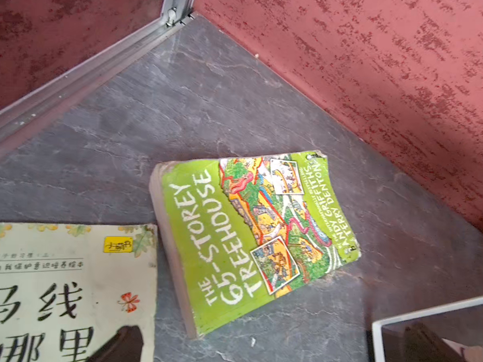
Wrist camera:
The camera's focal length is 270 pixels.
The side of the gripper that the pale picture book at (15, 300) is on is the left.
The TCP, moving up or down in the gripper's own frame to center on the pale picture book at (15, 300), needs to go 4.5 centimetres down.
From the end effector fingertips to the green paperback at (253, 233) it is 15.3 centimetres.
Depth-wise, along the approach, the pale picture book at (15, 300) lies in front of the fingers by 5.4 centimetres.
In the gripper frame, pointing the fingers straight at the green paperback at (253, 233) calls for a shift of 1.8 centimetres left and 6.1 centimetres down.
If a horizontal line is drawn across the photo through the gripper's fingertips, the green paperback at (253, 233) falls above it.
